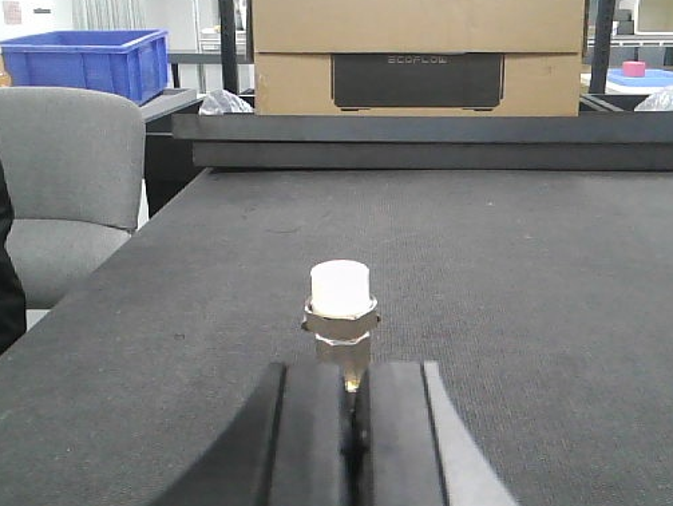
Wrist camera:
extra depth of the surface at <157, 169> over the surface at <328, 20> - 55.1 cm
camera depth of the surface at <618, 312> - 52.5 cm
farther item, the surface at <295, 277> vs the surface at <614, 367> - The surface at <295, 277>
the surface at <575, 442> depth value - 37.4 cm
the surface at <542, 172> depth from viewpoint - 94.5 cm
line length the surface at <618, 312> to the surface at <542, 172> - 45.7 cm
